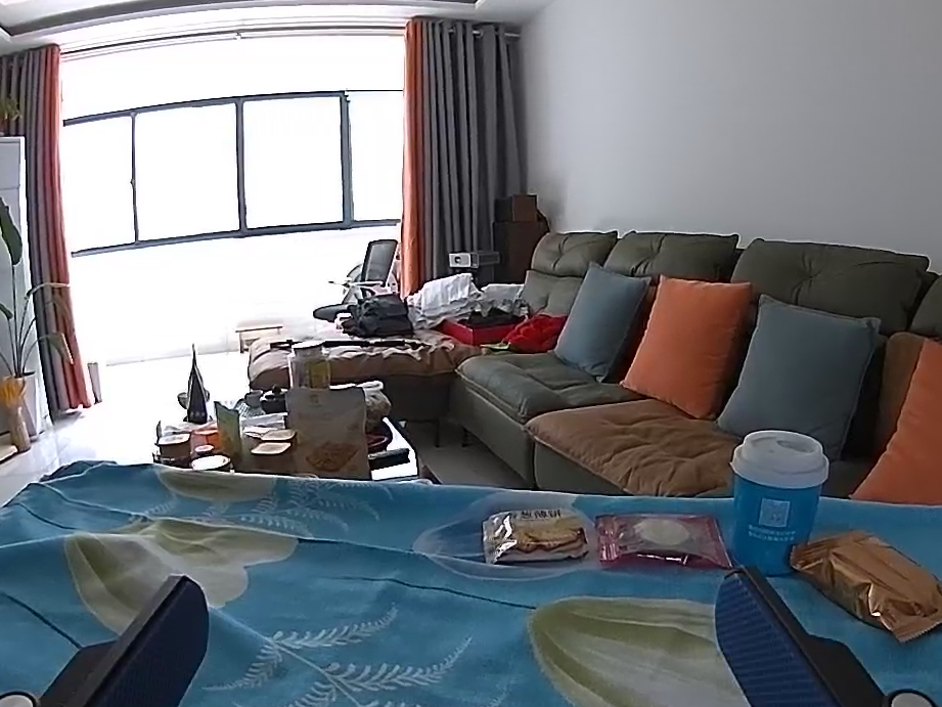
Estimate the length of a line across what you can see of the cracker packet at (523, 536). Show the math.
Physical size: about 6.6 cm
Endpoints: (481, 539), (586, 533)
Size in the image = sqrt((586 - 481)^2 + (539 - 533)^2) = 105 px
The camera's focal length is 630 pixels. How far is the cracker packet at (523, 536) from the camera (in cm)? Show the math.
Depth = focal length * physical size / size in the image = 630 * 6.6 / 105 = 39.6 cm
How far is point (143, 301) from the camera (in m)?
4.534
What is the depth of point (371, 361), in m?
2.439
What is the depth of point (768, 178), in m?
1.911
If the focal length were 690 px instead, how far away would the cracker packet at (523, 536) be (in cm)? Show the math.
Depth = focal length * physical size / size in the image = 690 * 6.6 / 105 = 43.4 cm
